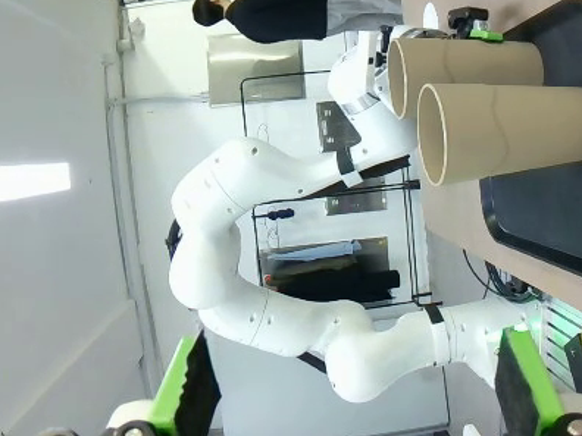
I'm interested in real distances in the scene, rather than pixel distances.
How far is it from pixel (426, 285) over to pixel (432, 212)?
3377 mm
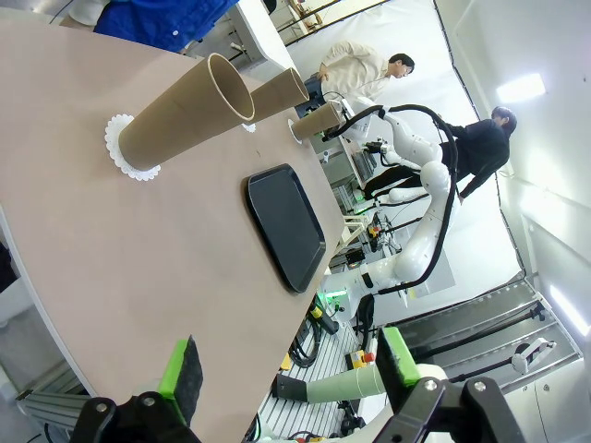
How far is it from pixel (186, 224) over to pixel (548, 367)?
3629 mm
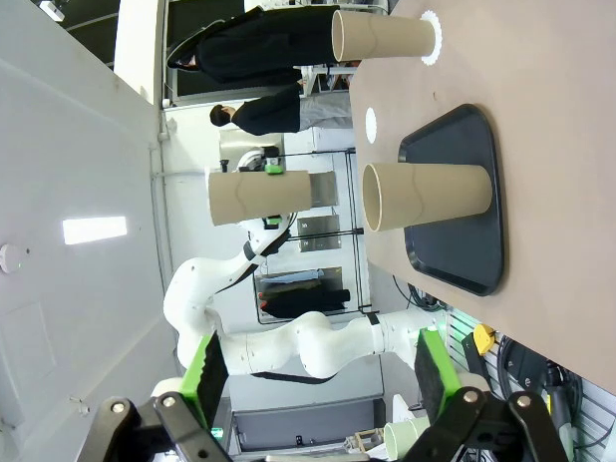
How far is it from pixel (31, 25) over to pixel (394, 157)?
2518 mm
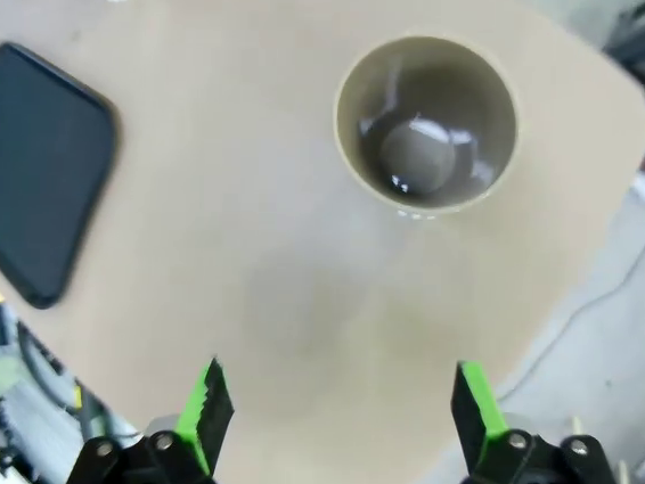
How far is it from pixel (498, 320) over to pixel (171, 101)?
364 mm
